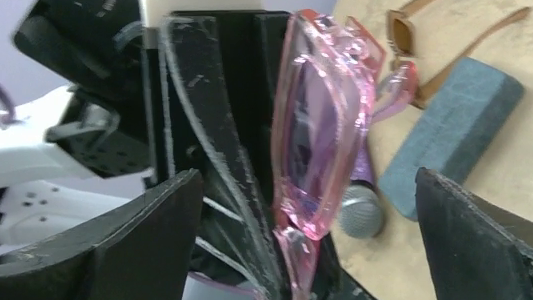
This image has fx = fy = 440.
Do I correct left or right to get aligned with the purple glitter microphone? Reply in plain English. Looks like right.
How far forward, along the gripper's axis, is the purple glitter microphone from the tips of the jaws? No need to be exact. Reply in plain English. 0.16 m more.
